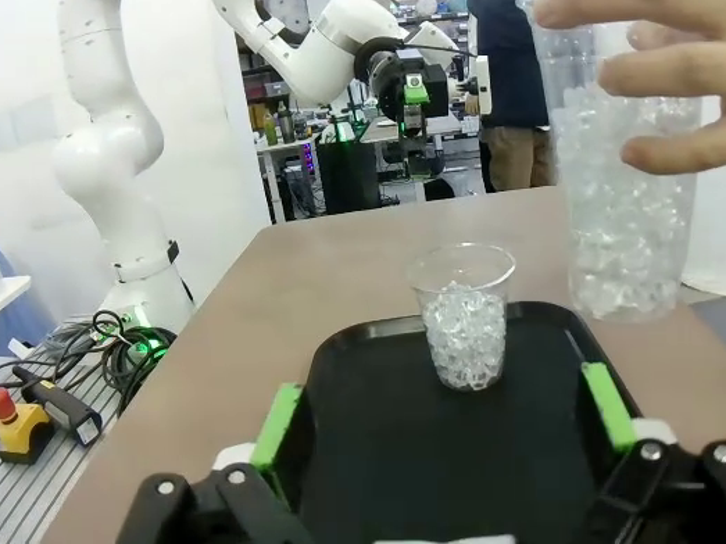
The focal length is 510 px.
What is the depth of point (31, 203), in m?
1.84
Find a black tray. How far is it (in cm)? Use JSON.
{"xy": [378, 435], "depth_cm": 36.2}
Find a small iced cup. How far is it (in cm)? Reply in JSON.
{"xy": [462, 315], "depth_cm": 37.9}
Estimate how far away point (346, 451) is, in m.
0.35
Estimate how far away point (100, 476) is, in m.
0.34
